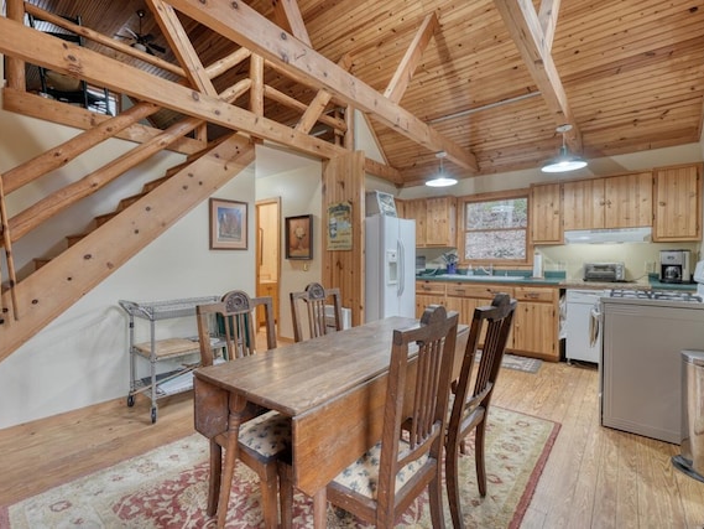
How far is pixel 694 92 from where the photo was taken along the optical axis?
368cm

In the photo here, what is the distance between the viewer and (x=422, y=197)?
5789mm

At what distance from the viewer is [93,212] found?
9.74 ft

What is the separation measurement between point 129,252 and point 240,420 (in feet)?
7.02

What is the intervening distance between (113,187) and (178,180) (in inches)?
23.1

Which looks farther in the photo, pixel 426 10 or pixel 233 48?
pixel 233 48

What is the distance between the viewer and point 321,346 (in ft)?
6.15

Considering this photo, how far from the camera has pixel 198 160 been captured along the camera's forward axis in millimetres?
3239

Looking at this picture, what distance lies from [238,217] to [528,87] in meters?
3.63

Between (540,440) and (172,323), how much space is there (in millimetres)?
3206

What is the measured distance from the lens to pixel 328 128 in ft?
16.9

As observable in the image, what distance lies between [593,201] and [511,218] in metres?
1.04

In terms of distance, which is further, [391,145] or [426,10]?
[391,145]

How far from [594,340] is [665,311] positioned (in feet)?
2.40

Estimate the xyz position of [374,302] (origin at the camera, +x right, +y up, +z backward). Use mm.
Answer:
(256, -454, -4177)

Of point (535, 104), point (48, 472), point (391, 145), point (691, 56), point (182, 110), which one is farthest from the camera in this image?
point (391, 145)

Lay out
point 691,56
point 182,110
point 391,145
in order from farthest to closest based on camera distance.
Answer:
point 391,145
point 691,56
point 182,110

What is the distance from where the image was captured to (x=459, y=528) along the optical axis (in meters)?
1.58

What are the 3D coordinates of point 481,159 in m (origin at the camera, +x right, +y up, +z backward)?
(1.92, 1.56, -5.30)

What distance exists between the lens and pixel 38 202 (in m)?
2.41

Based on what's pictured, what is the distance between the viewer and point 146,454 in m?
2.19

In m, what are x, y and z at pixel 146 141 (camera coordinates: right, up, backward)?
(-1.80, 1.07, -2.97)

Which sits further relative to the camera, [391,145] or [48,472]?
[391,145]
